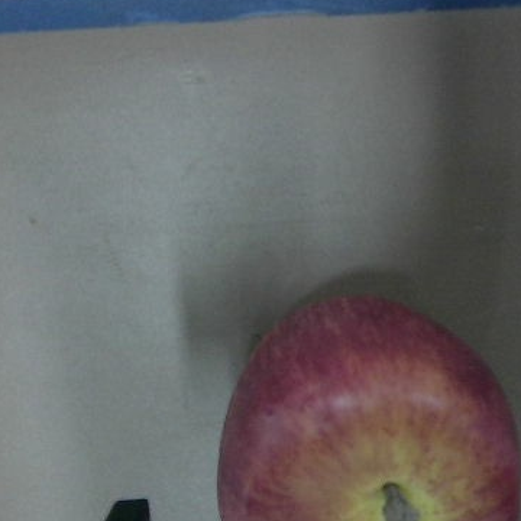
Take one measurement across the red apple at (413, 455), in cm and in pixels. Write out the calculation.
Actual span ≈ 6.8 cm
Endpoints: (220, 455), (518, 455)
Span in pixels = 518 - 220 = 298 px
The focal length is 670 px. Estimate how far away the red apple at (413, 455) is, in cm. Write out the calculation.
Distance = focal length * actual span / span in pixels = 670 * 6.8 / 298 = 15.3 cm
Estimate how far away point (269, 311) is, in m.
0.199
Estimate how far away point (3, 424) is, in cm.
20.9
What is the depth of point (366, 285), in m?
0.196
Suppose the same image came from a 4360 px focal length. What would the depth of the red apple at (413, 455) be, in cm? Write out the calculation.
Distance = focal length * actual span / span in pixels = 4360 * 6.8 / 298 = 99.5 cm
